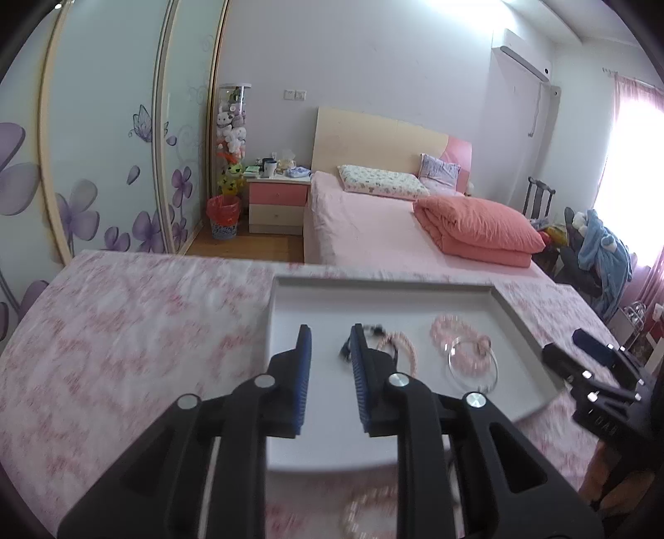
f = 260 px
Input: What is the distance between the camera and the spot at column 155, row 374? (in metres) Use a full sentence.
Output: The distance between the lens and the spot at column 155, row 374 is 0.181 m.
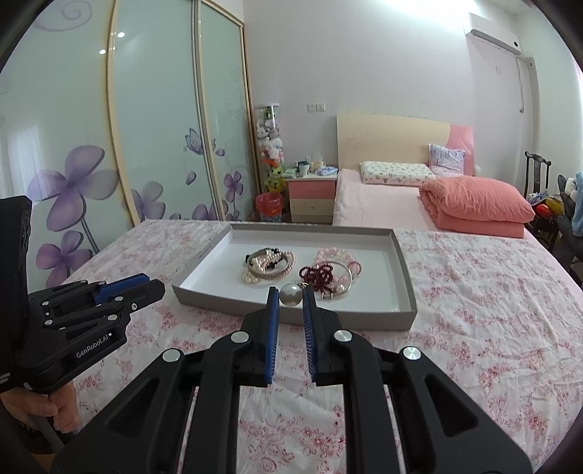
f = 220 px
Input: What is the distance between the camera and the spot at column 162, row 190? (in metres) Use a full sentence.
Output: The distance between the lens and the spot at column 162, row 190 is 1.126 m.
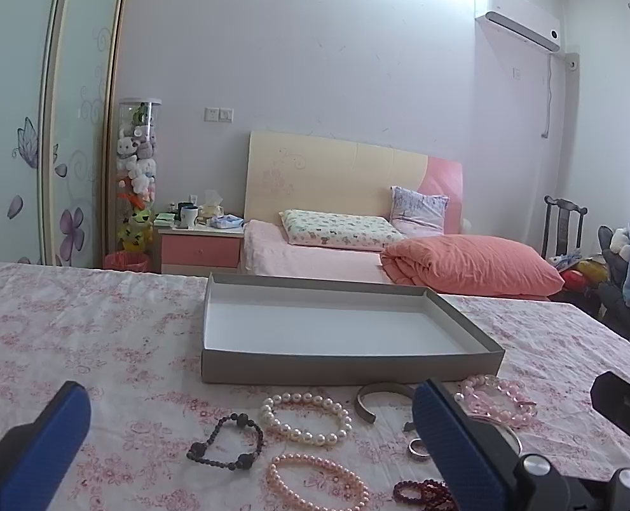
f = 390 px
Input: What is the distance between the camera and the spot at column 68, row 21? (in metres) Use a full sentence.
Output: The distance between the lens and the spot at column 68, row 21 is 1.220 m.
